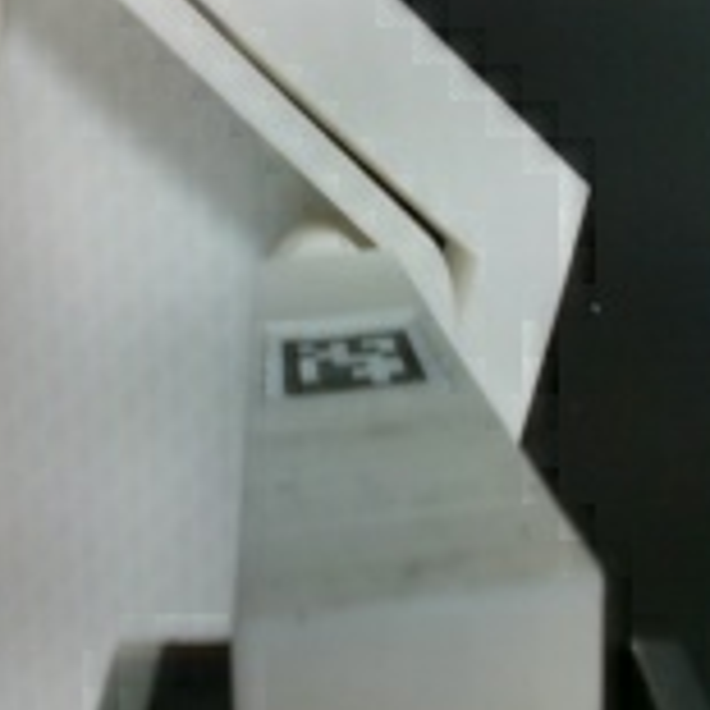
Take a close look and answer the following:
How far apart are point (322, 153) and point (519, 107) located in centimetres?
6.3

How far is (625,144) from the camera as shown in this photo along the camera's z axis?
0.656 ft

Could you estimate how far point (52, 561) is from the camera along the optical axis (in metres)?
0.186

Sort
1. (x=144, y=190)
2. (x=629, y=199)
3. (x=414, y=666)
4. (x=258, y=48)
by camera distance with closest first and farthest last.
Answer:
(x=414, y=666) < (x=258, y=48) < (x=144, y=190) < (x=629, y=199)

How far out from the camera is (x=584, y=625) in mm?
67

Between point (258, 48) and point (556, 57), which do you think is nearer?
point (258, 48)

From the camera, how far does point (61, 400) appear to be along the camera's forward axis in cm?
18.2

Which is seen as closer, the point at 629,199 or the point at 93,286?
the point at 93,286

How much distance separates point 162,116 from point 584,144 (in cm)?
11.2

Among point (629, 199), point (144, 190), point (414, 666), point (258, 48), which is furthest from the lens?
point (629, 199)

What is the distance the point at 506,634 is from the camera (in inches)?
2.57

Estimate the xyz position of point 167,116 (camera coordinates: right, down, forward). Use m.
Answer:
(-0.047, -0.034, 0.180)

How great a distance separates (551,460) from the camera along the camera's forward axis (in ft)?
0.673

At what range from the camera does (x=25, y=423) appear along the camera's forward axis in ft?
0.596

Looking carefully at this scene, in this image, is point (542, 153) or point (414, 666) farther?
point (542, 153)

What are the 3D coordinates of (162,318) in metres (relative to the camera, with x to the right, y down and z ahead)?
(-0.049, -0.005, 0.184)

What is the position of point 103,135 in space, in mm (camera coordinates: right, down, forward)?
(-62, -31, 178)

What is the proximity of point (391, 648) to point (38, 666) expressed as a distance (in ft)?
0.502

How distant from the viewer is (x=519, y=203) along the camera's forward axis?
17.0 centimetres

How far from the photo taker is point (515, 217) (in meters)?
0.170

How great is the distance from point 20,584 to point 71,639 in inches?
0.58

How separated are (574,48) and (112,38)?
0.121 metres

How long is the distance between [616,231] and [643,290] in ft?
0.042
